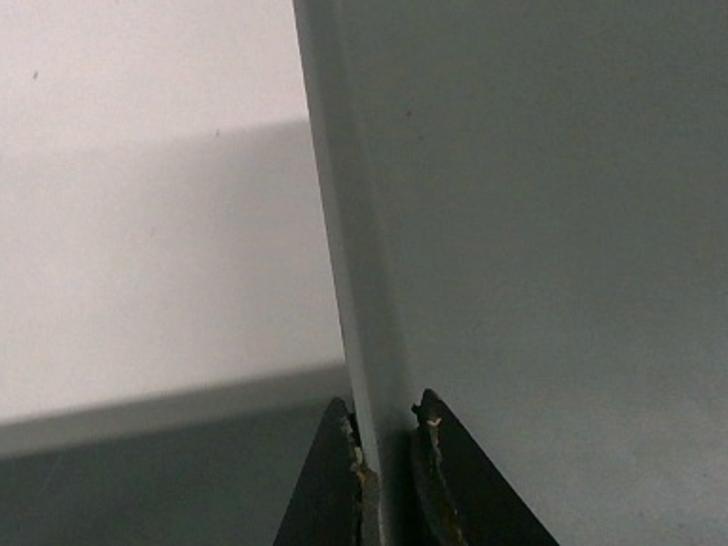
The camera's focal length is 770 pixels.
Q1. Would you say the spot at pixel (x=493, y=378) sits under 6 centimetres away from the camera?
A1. no

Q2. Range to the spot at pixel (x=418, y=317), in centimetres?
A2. ~11.5 centimetres

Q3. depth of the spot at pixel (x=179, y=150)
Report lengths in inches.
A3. ~9.1 inches

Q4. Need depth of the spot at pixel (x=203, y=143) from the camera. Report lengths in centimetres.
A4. ~23.2 centimetres

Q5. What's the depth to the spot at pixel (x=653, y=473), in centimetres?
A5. ~10.5 centimetres

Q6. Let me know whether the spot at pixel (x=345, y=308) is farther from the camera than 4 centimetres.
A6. yes

